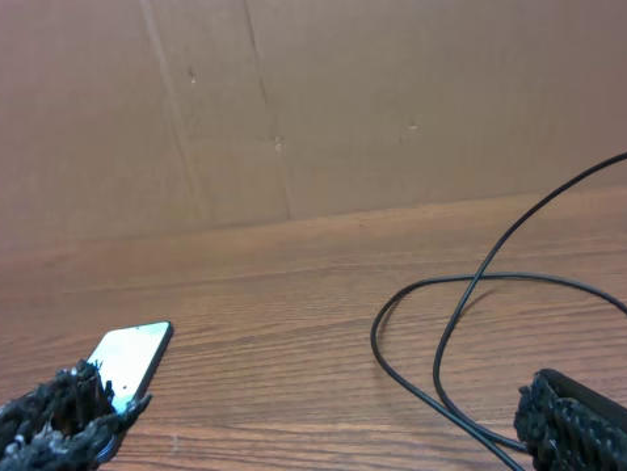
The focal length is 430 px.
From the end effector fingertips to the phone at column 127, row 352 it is 37.9 centimeters.
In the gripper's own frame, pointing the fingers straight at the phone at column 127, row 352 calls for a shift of 19.3 centimeters to the left and 20.5 centimeters down.
